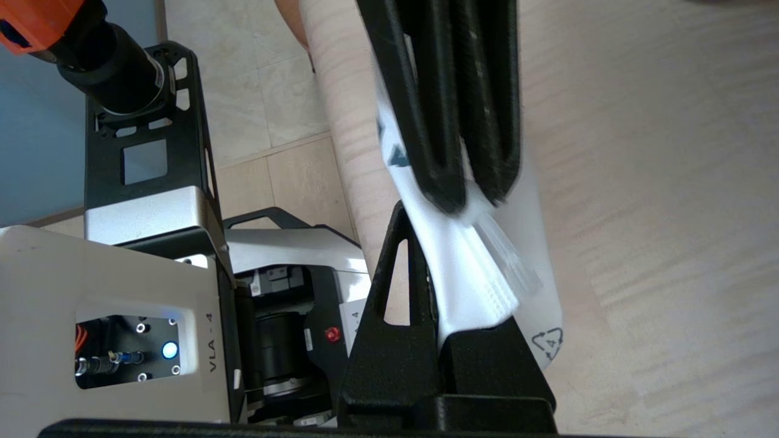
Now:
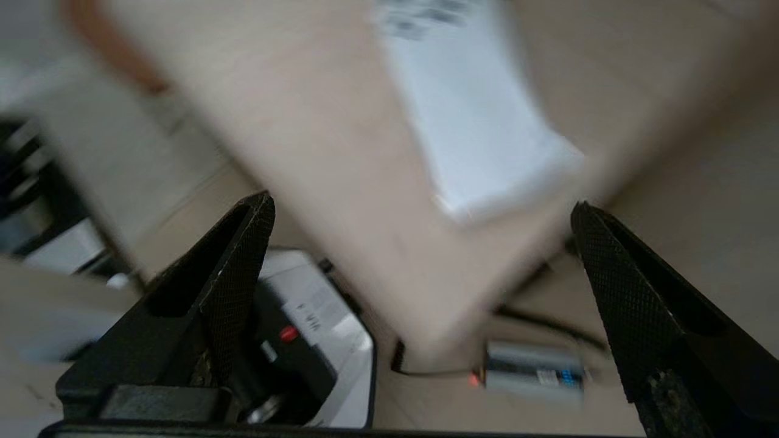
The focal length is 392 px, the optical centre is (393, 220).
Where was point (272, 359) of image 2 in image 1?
[309, 348]
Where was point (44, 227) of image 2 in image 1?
[154, 178]
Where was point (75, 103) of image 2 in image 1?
[227, 16]
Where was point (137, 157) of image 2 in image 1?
[261, 88]
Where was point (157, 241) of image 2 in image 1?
[250, 176]
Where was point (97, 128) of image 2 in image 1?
[237, 47]
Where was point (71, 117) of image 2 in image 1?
[219, 28]
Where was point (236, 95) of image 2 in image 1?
[378, 170]
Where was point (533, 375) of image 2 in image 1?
out of view
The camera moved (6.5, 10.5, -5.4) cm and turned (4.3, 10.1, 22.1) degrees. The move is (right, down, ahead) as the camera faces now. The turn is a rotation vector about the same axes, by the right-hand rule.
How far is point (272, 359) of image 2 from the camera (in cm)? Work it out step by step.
Match in image 1: (309, 348)
Lens distortion: small
With the camera's turn undone = (309, 348) rotated by (-4.3, -10.1, -22.1) degrees = (297, 425)
Disparity in y = 425 - 359 = 66 px
Pixels from centre = 425 - 220 = 205 px
Depth = (focal length × move down - pixels from centre × move ahead) / disparity = (392 × 10.5 - 205 × (-5.4)) / 66 = (4116 - (-1107)) / 66 = 5223 / 66 = 79.1 cm
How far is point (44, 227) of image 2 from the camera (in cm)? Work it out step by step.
Match in image 1: (154, 178)
Lens distortion: small
With the camera's turn undone = (154, 178) rotated by (-4.3, -10.1, -22.1) degrees = (55, 324)
Disparity in y = 324 - 227 = 97 px
Pixels from centre = 324 - 220 = 104 px
Depth = (focal length × move down - pixels from centre × move ahead) / disparity = (392 × 10.5 - 104 × (-5.4)) / 97 = (4116 - (-561.6)) / 97 = 4677.6 / 97 = 48.2 cm
